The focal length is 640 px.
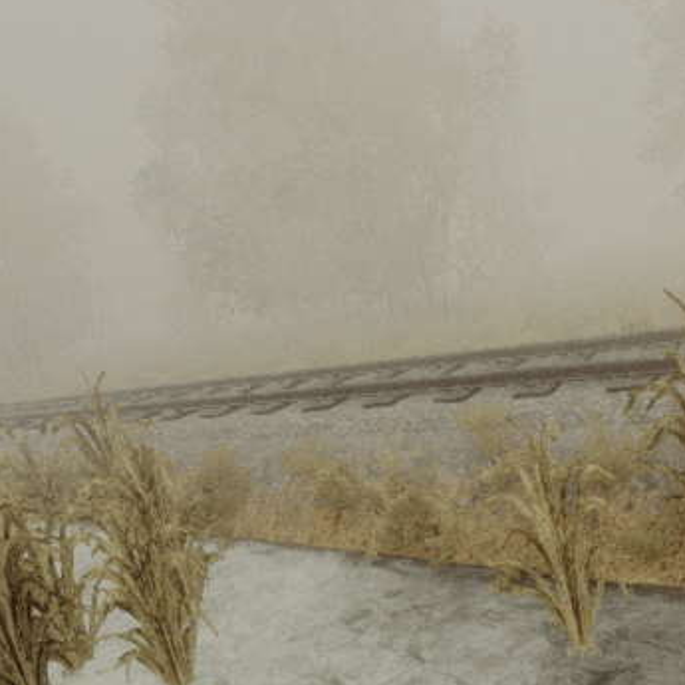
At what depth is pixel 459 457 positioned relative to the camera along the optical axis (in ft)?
18.5

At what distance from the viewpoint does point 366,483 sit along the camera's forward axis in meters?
5.64

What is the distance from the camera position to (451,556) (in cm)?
479

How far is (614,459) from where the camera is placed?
4322 millimetres

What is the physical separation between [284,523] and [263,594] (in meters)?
1.01

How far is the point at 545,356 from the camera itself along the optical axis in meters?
8.34

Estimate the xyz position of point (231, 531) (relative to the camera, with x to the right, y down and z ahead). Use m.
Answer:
(-1.09, 1.93, 6.36)

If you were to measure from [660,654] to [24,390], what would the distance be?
27.4m

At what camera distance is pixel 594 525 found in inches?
174

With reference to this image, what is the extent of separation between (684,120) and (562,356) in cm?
2168

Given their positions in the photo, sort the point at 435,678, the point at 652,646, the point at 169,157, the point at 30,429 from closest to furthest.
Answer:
the point at 652,646, the point at 435,678, the point at 30,429, the point at 169,157

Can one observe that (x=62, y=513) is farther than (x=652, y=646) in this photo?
Yes

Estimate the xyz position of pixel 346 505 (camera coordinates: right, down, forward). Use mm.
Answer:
(57, 1559, 5864)

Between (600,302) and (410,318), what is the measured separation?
6274 millimetres

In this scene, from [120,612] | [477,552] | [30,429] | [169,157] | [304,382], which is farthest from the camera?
[169,157]

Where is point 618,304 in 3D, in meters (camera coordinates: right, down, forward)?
(5.95, -0.76, 13.23)

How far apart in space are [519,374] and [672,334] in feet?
6.86

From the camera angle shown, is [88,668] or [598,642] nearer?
[598,642]

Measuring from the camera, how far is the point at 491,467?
197 inches

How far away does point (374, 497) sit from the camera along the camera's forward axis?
580 cm

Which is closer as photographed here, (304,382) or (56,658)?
(56,658)

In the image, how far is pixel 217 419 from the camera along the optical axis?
9272 mm
